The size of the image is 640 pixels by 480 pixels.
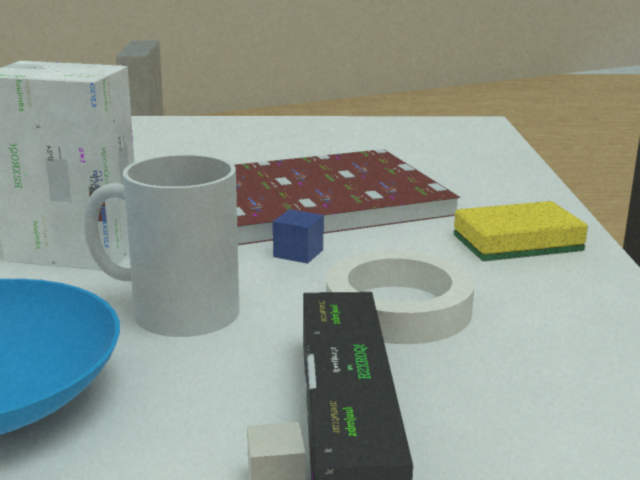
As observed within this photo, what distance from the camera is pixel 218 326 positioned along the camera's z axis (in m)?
0.614

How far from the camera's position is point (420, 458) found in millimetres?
480

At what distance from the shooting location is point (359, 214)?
793mm

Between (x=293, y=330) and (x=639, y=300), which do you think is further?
(x=639, y=300)

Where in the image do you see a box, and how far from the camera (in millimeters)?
(351,392), 468 millimeters

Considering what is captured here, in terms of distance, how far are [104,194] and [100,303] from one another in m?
0.086

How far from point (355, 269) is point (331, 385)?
0.641 feet

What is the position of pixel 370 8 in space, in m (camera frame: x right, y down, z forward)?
(0.255, -1.171, 4.442)

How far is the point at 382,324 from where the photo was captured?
1.954ft

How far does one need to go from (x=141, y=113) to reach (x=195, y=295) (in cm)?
233.6

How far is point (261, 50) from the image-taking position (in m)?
4.245

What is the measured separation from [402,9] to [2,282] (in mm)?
4167

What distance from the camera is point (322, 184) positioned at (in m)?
0.855

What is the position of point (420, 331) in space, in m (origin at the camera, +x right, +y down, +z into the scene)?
(0.068, 0.062, 0.596)

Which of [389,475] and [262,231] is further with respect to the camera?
[262,231]

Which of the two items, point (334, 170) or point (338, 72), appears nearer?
point (334, 170)

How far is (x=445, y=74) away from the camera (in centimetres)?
479.4

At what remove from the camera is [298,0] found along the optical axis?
13.929 feet
